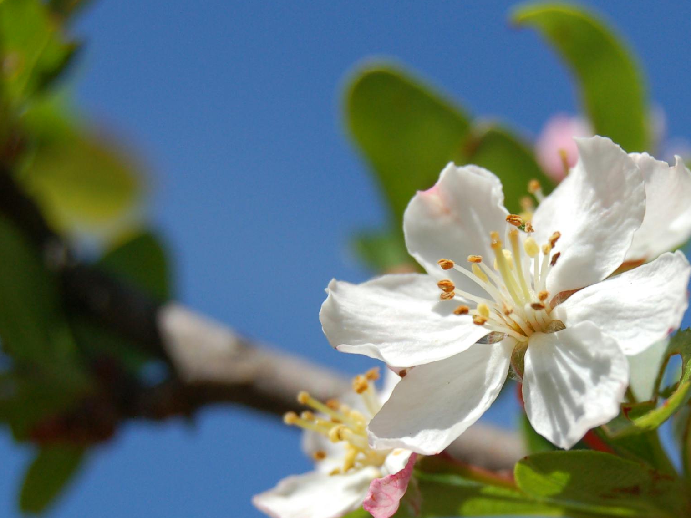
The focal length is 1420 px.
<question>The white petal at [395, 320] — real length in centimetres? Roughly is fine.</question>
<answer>2</answer>
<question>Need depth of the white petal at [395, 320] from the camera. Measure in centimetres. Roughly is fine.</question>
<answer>15</answer>
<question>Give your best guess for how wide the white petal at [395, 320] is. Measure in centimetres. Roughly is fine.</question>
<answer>1</answer>
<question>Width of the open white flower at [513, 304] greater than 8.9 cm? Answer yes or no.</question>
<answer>No.</answer>
